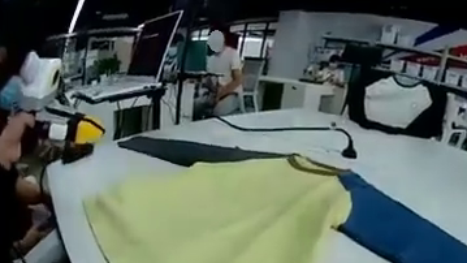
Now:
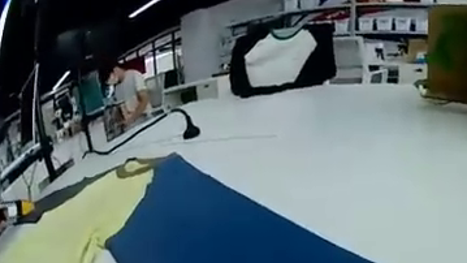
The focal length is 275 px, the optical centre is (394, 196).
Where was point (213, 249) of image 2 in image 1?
[441, 254]
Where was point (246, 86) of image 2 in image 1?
[362, 117]
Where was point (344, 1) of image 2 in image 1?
[437, 50]
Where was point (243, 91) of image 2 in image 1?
[361, 121]
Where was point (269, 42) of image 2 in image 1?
[391, 84]
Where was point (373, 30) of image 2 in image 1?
[458, 86]
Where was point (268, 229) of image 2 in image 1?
[466, 252]
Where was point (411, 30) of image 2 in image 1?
out of view
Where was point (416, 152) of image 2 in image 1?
out of view
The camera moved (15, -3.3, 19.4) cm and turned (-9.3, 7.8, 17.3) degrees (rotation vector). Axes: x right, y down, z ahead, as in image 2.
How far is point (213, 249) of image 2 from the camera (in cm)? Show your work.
In image 1: (441, 254)
Lens distortion: too large to triangulate
Depth ≈ 15.9 cm
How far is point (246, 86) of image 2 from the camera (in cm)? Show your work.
In image 1: (362, 117)
Lens distortion: too large to triangulate
Depth ≈ 92.4 cm
